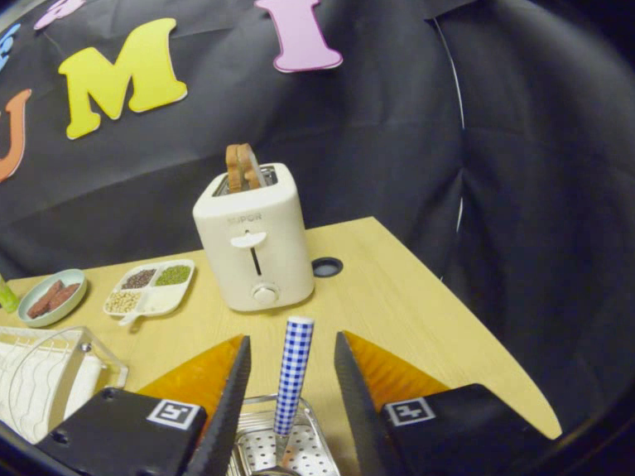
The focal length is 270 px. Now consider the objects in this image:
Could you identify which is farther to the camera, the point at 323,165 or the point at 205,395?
the point at 323,165

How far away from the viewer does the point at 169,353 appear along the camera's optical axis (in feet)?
0.87

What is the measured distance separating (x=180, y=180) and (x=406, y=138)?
1.780 feet

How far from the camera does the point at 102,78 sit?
1.145 feet

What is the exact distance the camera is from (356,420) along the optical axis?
0.08m

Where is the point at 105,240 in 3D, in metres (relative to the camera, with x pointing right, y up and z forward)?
(-0.541, -0.010, 0.526)

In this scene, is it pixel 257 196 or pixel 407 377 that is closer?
pixel 407 377

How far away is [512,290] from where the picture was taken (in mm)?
538

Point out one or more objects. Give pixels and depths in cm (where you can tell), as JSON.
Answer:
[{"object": "wooden table", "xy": [410, 318], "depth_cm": 28.8}, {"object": "spoon", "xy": [292, 372], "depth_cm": 10.9}, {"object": "white toaster", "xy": [255, 247], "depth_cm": 27.1}, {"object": "white plate", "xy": [85, 391]}, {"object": "wire dish rack", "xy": [12, 367]}, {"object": "perforated metal basket", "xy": [312, 458]}]

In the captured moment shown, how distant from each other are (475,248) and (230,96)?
2.573 feet

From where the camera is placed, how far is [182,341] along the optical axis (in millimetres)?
289

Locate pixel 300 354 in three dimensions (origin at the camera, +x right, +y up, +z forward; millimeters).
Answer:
(-7, -61, 110)

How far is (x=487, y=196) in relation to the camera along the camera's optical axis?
1.948ft

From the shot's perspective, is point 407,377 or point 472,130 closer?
point 407,377

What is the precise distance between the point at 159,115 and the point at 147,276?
39.6 cm

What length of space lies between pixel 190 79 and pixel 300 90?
0.25m

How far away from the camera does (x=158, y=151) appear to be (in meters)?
0.48

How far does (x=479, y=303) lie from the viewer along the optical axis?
2.257 feet
